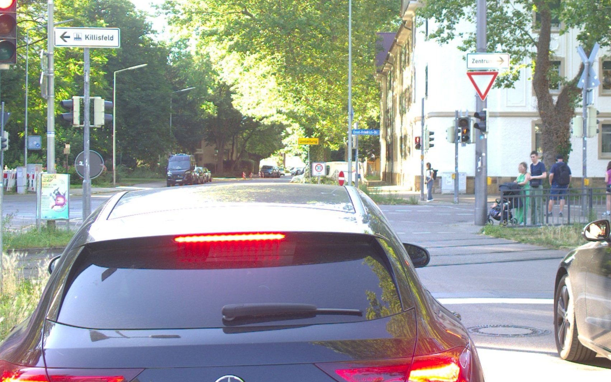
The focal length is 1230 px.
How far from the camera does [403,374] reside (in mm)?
3751

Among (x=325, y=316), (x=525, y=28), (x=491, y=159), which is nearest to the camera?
(x=325, y=316)

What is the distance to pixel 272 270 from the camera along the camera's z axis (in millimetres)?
4030

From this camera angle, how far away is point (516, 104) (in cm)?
5828

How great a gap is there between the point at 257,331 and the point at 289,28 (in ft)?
203

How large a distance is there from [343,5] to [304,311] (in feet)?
198

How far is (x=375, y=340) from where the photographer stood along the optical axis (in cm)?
374

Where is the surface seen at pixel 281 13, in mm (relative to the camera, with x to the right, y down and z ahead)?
(-1232, -9153, 63741)

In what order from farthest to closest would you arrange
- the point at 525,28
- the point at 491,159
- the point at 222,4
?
1. the point at 222,4
2. the point at 491,159
3. the point at 525,28

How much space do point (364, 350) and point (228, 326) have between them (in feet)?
1.38

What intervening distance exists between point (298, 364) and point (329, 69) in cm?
5923

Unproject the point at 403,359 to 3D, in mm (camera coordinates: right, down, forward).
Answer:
(300, 515, 3789)

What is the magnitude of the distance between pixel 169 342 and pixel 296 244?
52cm

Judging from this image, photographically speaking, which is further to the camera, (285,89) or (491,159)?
(285,89)

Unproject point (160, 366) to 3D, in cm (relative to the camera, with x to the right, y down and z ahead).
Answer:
(-43, 51, 363)

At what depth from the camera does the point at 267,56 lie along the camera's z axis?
69726 mm

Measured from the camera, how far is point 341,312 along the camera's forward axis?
383 cm

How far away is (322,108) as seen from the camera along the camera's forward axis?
62877mm

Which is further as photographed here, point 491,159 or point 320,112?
point 320,112

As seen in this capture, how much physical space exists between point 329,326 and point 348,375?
0.94 ft

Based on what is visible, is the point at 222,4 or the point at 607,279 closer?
the point at 607,279

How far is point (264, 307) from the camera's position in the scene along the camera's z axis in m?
3.89

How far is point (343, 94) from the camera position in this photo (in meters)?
65.0
